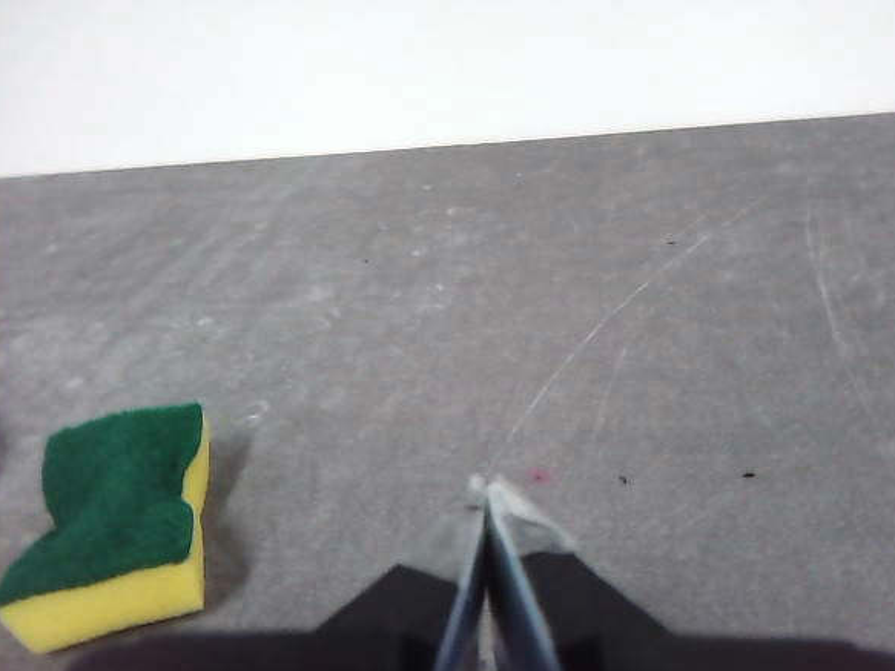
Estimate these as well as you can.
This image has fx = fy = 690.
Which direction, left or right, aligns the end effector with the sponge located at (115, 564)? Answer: left
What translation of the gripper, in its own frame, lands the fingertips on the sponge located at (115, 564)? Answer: 0.131 meters left / 0.082 meters down / 0.089 meters forward.
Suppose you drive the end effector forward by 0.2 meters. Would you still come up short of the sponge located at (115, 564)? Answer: Nope.
